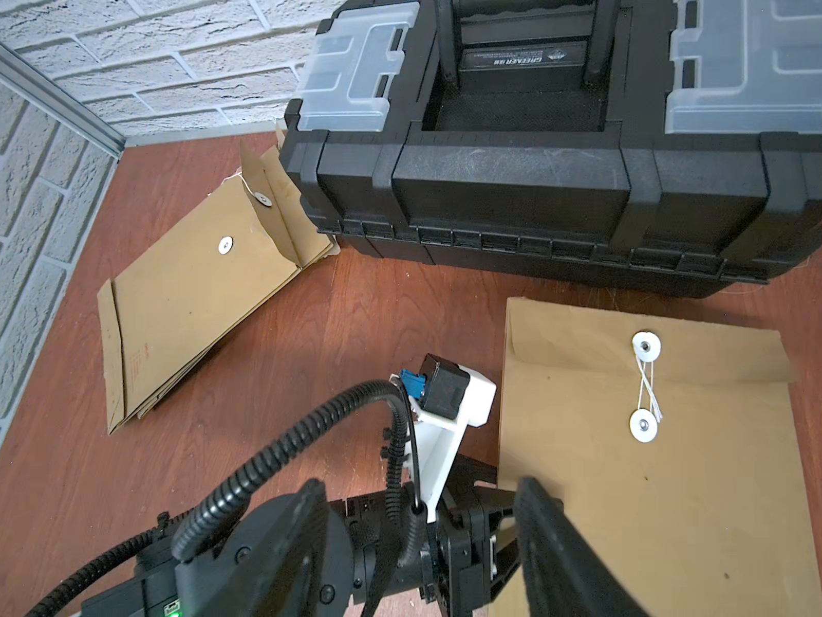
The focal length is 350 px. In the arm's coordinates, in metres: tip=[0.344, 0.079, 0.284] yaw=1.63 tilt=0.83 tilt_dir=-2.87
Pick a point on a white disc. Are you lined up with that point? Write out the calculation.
White disc: at (641, 420)
Where the gripper would land if lowered vertically: (489, 453)
Gap right in the picture ≈ 0.137 m
Gap up in the picture ≈ 0.028 m
Picture right, in the arm's axes = (cos(yaw), sin(yaw)) = (cos(1.63), sin(1.63)) = (-0.059, 0.998)
Picture up, in the arm's axes = (-sin(yaw), cos(yaw)) = (-0.998, -0.059)
Move = gap right * picture right + gap up * picture up = 0.137 * (-0.059, 0.998) + 0.028 * (-0.998, -0.059) = (-0.036, 0.135) m
Target = tip + move = (0.344, 0.079) + (-0.036, 0.135) = (0.308, 0.214) m
Distance to move = sqrt((-0.036)^2 + 0.135^2) = 0.140 m
Lined up (within 0.02 m)? 0.140 >= 0.02, so no
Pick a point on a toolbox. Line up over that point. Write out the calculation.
Toolbox: at (641, 144)
Where the gripper would land if lowered vertically: (489, 453)
Gap right in the picture ≈ 0.114 m
Gap up in the picture ≈ 0.173 m
Picture right, in the arm's axes = (cos(yaw), sin(yaw)) = (cos(1.63), sin(1.63)) = (-0.059, 0.998)
Picture up, in the arm's axes = (-sin(yaw), cos(yaw)) = (-0.998, -0.059)
Move = gap right * picture right + gap up * picture up = 0.114 * (-0.059, 0.998) + 0.173 * (-0.998, -0.059) = (-0.179, 0.104) m
Target = tip + move = (0.344, 0.079) + (-0.179, 0.104) = (0.165, 0.183) m
Distance to move = sqrt((-0.179)^2 + 0.104^2) = 0.207 m
Lined up before moving (within 0.02 m)? 0.207 >= 0.02, so no
